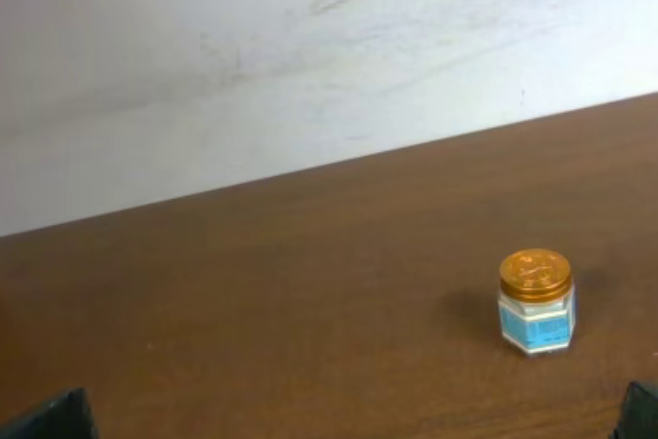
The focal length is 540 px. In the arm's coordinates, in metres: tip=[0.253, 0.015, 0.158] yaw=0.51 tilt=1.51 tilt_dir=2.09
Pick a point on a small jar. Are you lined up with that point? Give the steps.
Small jar: pixel (537, 320)
Where the gripper would land if it went straight down: below the image
Offset right in the image ≈ 0.071 m
Offset up in the image ≈ 0.169 m
Image right, in the arm's axes = (cos(yaw), sin(yaw)) = (cos(0.51), sin(0.51)) = (0.873, 0.488)
Image up, in the arm's axes = (-sin(yaw), cos(yaw)) = (-0.488, 0.873)
Move = offset right × image right + offset up × image up = 0.071 × (0.873, 0.488) + 0.169 × (-0.488, 0.873) = (-0.020, 0.182) m
Target = tip + move = (0.253, 0.015) + (-0.020, 0.182) = (0.233, 0.197) m
Distance to move = √((-0.020)² + 0.182²) = 0.183 m
Lined up (within 0.02 m)? 0.183 ≥ 0.02, so no
